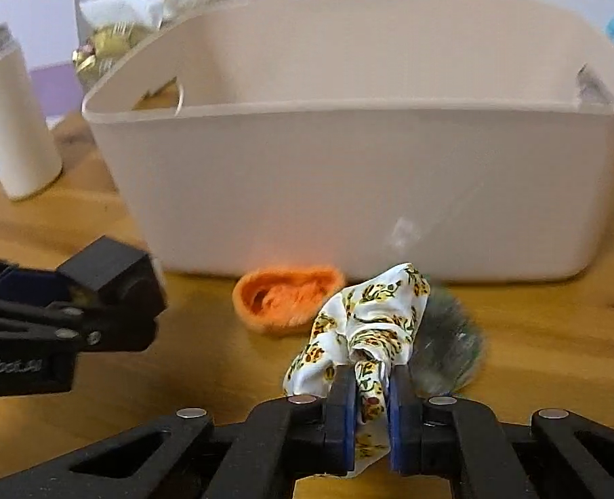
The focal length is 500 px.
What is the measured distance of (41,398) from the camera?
254 mm

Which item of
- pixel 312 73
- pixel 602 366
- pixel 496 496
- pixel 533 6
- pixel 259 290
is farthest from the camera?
pixel 312 73

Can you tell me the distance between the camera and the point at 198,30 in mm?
364

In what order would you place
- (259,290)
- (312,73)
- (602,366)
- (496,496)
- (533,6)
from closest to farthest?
(496,496)
(602,366)
(259,290)
(533,6)
(312,73)

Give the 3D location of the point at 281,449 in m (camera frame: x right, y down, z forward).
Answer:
(-0.005, 0.033, 0.079)

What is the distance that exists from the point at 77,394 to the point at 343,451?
0.711ft

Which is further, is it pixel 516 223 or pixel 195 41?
pixel 195 41

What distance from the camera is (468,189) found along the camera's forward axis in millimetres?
216

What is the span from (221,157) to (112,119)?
58 mm

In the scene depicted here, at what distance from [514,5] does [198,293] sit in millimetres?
300

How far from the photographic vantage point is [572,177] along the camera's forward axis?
0.665 ft

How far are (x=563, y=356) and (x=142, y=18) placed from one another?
0.554 m

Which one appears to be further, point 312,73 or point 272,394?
point 312,73

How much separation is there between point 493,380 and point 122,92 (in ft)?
0.875

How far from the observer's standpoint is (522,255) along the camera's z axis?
242 millimetres

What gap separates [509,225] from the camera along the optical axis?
229 millimetres

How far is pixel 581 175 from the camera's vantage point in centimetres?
20.1

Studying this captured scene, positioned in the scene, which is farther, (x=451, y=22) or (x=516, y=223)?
(x=451, y=22)

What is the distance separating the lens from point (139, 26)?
541 millimetres

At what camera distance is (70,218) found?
1.259ft

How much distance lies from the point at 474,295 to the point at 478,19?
215 millimetres

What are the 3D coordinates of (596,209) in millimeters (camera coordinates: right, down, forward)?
(140, -20, 217)

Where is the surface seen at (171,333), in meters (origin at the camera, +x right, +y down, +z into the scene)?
(-0.078, 0.047, 0.279)
